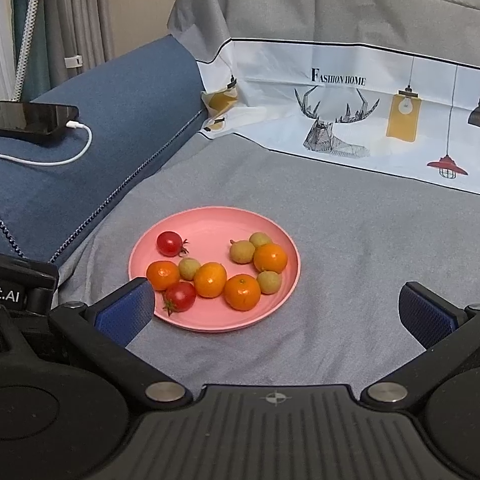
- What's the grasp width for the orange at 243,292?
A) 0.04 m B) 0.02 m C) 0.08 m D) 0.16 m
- A
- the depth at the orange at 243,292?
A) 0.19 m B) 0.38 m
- B
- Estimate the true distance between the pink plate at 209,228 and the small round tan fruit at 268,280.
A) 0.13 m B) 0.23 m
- A
